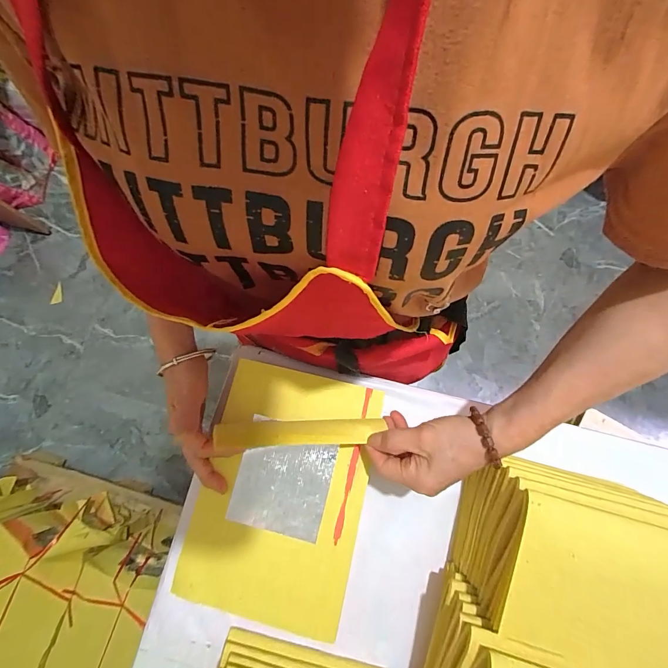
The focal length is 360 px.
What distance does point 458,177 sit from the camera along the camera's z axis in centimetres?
13.8

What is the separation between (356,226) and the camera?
15.2cm

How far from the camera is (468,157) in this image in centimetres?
13.4

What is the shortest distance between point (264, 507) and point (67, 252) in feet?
5.332

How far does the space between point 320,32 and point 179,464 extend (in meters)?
1.403

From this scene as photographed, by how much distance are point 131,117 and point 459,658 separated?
414 mm

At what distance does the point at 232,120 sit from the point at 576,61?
0.126 metres

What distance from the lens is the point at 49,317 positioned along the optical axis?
1434mm

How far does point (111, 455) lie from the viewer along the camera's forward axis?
1259 millimetres

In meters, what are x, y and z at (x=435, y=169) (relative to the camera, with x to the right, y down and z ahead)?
(0.039, -0.063, 0.137)

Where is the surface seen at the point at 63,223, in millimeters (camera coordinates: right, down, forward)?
(-1171, -478, 1546)

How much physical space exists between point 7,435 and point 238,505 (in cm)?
151.5

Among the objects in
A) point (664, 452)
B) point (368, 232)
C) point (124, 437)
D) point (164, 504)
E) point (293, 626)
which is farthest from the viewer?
point (124, 437)

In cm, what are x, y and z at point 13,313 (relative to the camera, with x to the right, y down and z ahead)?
(-129.5, -8.4, 144.3)

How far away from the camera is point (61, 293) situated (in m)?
1.448

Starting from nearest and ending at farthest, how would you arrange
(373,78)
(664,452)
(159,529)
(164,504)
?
(373,78) → (664,452) → (159,529) → (164,504)

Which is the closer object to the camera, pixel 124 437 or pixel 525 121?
pixel 525 121

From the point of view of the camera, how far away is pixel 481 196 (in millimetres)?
144

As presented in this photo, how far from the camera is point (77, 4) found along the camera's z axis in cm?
12.8

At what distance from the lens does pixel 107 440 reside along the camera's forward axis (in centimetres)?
127.8

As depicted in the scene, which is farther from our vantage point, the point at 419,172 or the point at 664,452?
the point at 664,452

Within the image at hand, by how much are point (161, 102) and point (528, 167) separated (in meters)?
0.147

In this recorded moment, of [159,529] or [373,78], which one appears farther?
[159,529]
